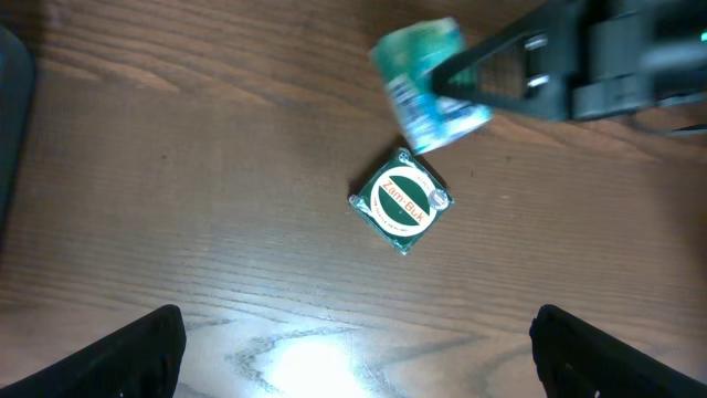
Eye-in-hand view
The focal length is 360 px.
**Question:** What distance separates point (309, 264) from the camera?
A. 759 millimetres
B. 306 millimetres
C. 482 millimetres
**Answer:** B.

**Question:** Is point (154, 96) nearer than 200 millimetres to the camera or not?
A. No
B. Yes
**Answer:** A.

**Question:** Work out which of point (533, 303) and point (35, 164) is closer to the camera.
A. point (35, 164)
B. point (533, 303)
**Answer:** A.

